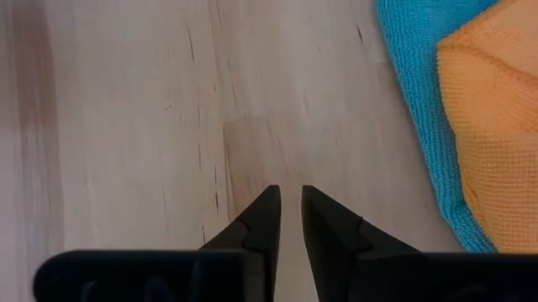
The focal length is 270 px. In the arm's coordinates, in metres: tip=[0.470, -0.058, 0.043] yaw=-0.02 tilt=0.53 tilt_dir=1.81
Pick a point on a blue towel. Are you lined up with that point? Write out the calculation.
Blue towel: at (419, 21)
Spot straight below the gripper: (301, 200)
Gap right in the picture ~ 0.063 m
Gap up in the picture ~ 0.091 m
Picture right, in the arm's axes = (cos(yaw), sin(yaw)) = (cos(-0.02), sin(-0.02)) = (1.000, -0.020)
Picture up, in the arm's axes = (-sin(yaw), cos(yaw)) = (0.020, 1.000)
Move = gap right * picture right + gap up * picture up = 0.063 * (1.000, -0.020) + 0.091 * (0.020, 1.000) = (0.065, 0.090) m
Goal = tip + move = (0.470, -0.058) + (0.065, 0.090) = (0.535, 0.032) m
Distance to move = sqrt(0.065**2 + 0.090**2) = 0.111 m
Lined up (within 0.02 m)? 0.111 >= 0.02, so no
